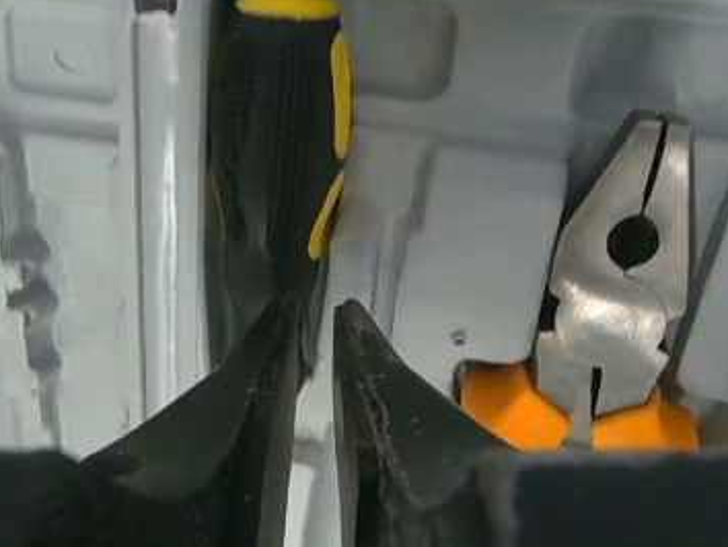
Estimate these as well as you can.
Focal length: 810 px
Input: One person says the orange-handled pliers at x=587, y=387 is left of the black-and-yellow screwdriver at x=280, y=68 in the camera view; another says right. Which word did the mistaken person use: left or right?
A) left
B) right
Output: A
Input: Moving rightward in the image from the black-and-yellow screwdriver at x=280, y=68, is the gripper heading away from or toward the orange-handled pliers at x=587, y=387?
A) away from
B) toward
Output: B
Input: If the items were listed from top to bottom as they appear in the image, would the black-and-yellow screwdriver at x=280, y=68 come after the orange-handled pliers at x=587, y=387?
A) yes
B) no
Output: B
